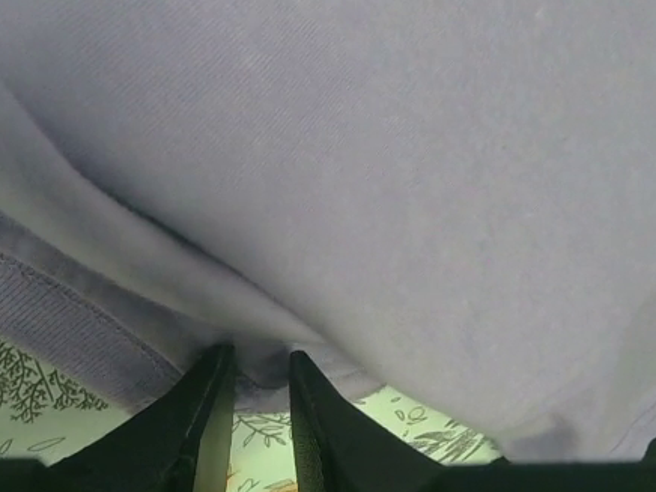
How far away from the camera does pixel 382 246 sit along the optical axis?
0.150 metres

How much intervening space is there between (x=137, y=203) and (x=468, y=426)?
14.4 centimetres

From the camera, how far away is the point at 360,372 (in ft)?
0.579

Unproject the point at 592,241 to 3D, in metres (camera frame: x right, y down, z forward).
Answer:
(0.077, -0.001, 0.183)

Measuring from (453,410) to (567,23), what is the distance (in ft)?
0.387

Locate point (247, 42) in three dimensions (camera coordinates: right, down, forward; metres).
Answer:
(-0.015, -0.037, 0.110)

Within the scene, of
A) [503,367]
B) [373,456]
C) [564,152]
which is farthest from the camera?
[503,367]

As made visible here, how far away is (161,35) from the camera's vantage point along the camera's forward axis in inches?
4.03

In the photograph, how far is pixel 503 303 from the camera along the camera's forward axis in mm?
181

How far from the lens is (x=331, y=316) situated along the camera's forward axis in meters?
0.155

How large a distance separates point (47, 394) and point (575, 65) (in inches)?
5.70

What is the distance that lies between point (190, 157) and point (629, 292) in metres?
0.160

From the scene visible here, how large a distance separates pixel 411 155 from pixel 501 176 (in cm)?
2.9

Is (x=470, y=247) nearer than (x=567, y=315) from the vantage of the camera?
Yes

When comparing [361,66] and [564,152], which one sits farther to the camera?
[564,152]

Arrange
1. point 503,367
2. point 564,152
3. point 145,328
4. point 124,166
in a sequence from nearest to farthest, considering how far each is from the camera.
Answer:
point 124,166
point 145,328
point 564,152
point 503,367

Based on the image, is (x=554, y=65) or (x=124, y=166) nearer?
(x=124, y=166)

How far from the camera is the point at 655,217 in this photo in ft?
0.617

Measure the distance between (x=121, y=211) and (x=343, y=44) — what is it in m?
0.054

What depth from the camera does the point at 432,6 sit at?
12.1cm

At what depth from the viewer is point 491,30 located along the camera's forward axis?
129 mm

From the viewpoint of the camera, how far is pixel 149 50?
10.3 centimetres

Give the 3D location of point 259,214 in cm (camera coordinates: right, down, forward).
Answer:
(-1.5, -0.7, 12.9)
